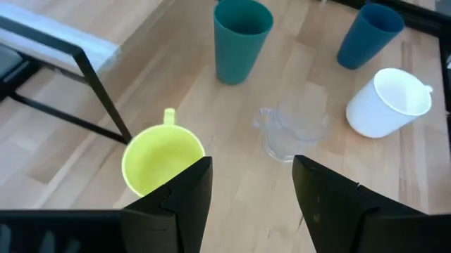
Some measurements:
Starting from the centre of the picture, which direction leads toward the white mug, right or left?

Right.

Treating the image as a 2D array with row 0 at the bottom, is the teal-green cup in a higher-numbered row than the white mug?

Yes.

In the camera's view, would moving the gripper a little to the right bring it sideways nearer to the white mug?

Yes.

